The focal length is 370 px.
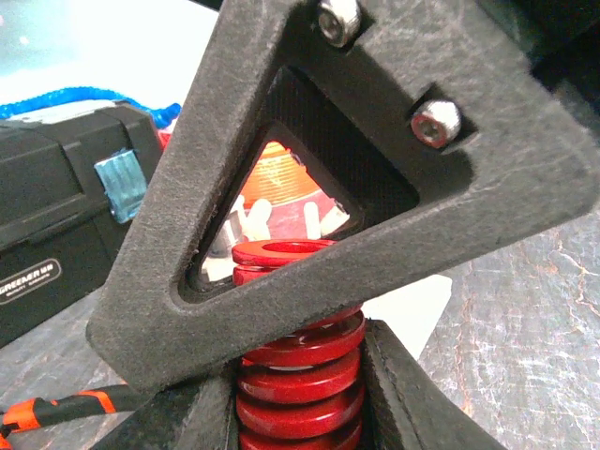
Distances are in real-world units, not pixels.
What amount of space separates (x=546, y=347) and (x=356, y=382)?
0.265 metres

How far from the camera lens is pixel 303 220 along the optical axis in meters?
0.509

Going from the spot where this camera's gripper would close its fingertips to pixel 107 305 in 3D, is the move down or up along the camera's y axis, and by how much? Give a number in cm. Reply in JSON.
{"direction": "up", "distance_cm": 2.0}

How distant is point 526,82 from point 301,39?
0.113 ft

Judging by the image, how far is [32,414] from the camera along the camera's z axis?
0.866ft

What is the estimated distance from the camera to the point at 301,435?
0.071 meters

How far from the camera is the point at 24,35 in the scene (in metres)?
0.483

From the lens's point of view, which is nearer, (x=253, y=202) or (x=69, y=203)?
(x=69, y=203)

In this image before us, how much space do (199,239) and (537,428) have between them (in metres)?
0.260

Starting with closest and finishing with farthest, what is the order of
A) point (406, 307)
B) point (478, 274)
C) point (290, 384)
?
point (290, 384) → point (406, 307) → point (478, 274)

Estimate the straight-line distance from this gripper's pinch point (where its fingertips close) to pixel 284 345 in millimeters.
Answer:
26

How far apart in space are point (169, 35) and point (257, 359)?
0.721 m

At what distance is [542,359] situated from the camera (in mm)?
267

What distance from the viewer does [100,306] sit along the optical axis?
0.207 feet

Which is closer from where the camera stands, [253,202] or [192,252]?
[192,252]

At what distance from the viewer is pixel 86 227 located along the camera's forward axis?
38.6 centimetres

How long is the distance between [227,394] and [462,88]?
0.073 metres

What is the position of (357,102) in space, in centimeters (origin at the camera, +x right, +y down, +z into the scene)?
(0.9, -2.1, 6.1)

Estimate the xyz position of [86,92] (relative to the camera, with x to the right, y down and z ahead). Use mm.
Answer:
(-320, -200, 528)

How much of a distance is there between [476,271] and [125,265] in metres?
0.366

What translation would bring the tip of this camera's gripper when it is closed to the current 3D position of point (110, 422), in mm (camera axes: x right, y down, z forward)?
(-146, 110, 173)

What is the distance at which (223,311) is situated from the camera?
0.198 ft

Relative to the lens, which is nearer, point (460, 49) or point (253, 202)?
point (460, 49)

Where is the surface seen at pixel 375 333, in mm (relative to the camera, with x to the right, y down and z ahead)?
(16, 24, 84)

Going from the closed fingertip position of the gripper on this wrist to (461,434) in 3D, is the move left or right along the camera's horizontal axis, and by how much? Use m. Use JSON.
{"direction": "right", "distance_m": 0.022}

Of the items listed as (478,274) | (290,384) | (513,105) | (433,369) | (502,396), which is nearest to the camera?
(513,105)

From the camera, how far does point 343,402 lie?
77 mm
